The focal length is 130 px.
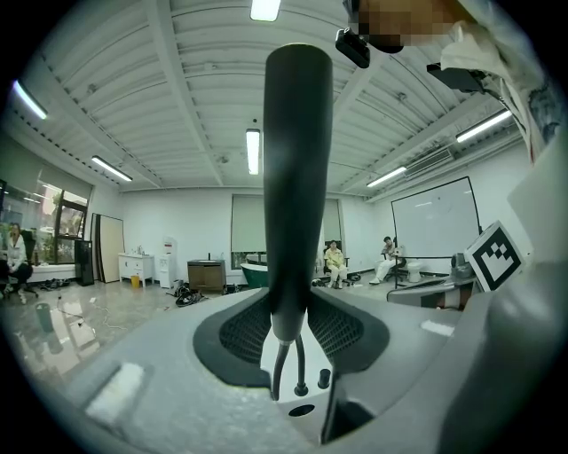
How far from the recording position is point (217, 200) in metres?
3.324

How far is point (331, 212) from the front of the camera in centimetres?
414.0

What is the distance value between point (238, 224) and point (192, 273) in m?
1.641

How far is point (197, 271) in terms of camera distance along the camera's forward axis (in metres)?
2.479

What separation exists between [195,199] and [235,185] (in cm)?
116.3

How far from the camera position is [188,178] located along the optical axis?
2.929 metres

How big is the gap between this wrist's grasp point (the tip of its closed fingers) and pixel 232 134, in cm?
240.9

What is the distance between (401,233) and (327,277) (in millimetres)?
2296

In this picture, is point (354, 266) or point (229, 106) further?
point (354, 266)

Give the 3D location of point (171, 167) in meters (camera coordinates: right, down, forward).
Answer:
(-2.566, -1.282, 2.316)

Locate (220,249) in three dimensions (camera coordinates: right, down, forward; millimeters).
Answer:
(-1684, 642, 3179)

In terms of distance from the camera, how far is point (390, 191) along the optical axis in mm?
3443

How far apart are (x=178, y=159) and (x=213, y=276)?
255.7 centimetres

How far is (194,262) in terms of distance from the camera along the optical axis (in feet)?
8.180

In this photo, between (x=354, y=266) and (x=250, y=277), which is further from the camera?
(x=354, y=266)

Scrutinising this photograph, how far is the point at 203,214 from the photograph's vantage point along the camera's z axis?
3.172 m

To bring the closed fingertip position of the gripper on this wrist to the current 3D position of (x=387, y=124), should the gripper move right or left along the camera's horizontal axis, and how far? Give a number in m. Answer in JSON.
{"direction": "right", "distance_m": 1.549}

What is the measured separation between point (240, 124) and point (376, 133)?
7.084 ft

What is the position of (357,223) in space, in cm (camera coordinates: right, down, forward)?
(237.0, -4.8, 422.6)

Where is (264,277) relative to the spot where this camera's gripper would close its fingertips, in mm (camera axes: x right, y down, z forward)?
(-461, 1040, 2540)

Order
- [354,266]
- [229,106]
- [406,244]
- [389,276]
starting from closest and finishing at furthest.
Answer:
[229,106] → [406,244] → [389,276] → [354,266]

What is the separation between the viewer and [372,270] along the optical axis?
4089mm

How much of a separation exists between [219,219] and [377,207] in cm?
517.4

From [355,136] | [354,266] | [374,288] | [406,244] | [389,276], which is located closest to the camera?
[406,244]

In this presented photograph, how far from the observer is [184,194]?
3.071m

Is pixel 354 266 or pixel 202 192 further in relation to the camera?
pixel 354 266

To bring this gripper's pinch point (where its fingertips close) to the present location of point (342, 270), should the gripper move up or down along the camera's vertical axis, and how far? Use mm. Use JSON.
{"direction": "down", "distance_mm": 1056}
